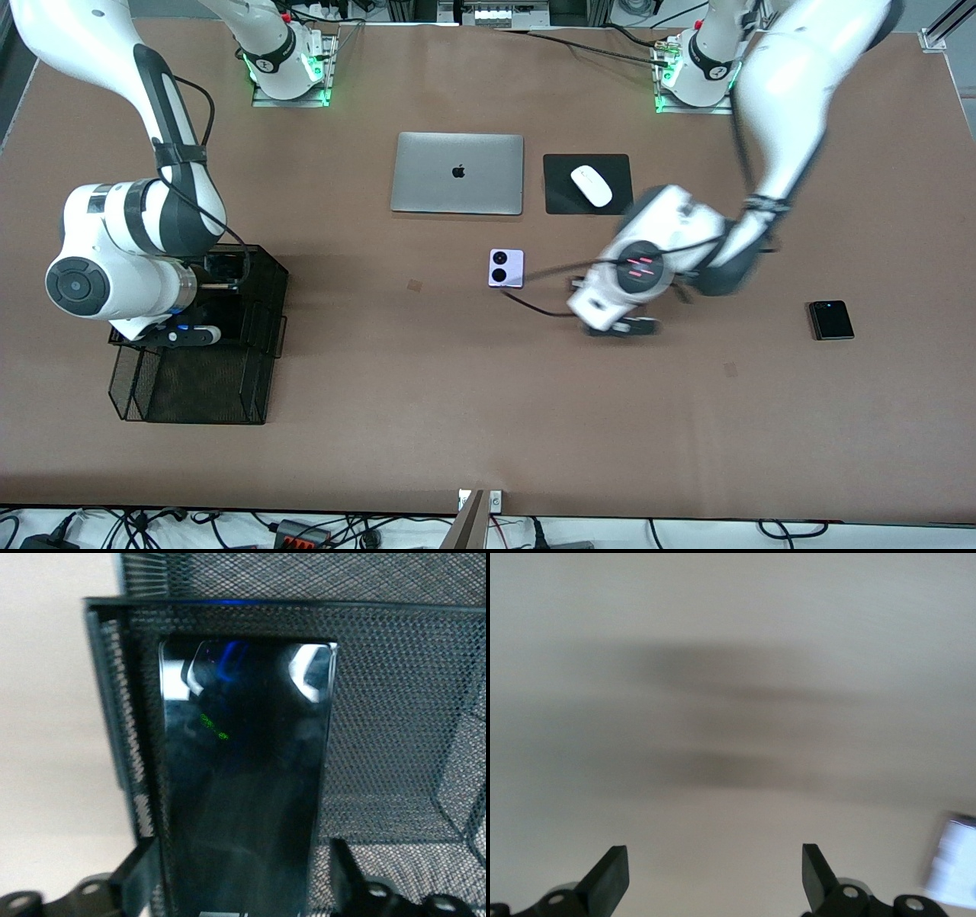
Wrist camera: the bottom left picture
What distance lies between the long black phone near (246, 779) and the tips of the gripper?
0.039 meters.
